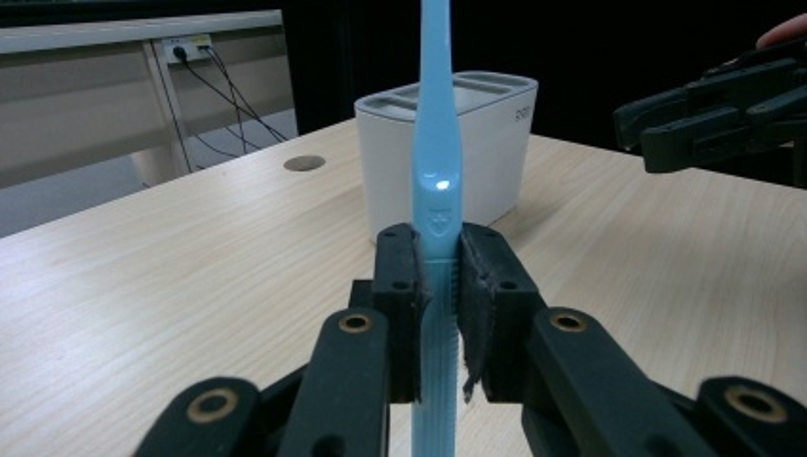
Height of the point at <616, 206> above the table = 0 cm
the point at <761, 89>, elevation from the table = 13 cm
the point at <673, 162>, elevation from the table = 11 cm
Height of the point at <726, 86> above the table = 13 cm
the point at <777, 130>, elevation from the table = 12 cm
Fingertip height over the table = 12 cm
